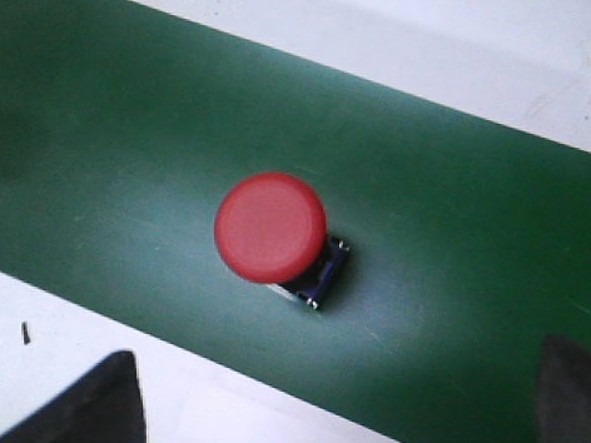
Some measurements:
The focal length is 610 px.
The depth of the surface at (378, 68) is thirty-seven centimetres.
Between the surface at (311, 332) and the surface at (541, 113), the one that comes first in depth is the surface at (311, 332).
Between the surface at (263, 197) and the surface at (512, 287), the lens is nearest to the surface at (263, 197).
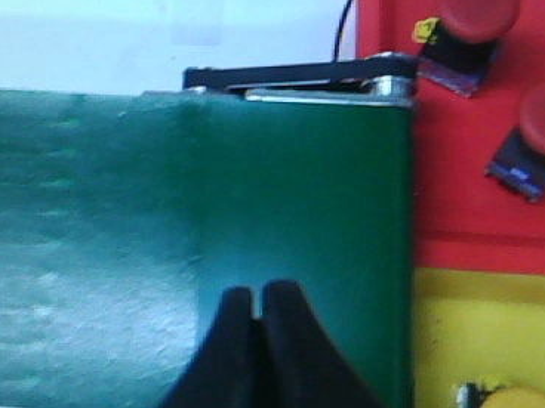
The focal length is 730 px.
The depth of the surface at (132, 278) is thirty-two centimetres.
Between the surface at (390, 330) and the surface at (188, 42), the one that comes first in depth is the surface at (390, 330).
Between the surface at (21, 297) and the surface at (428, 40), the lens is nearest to the surface at (21, 297).
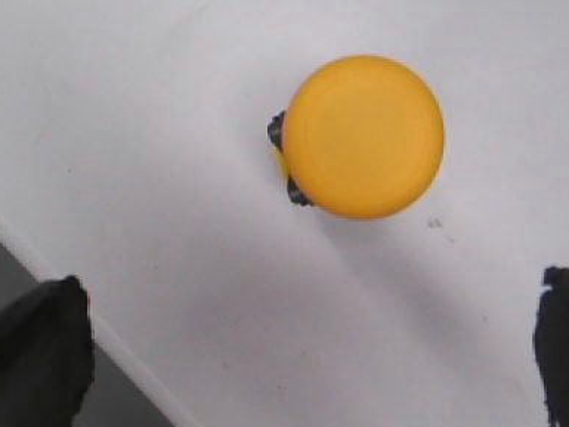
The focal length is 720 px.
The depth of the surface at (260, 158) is twenty-four centimetres.
